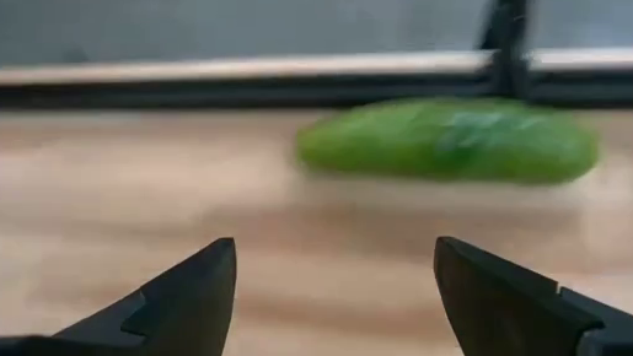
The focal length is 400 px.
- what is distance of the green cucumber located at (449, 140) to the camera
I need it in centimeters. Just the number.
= 20.9
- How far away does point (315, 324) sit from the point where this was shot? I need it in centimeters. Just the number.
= 22.8
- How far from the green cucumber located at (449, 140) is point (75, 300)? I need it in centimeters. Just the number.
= 25.7
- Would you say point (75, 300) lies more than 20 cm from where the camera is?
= yep
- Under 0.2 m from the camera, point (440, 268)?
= yep
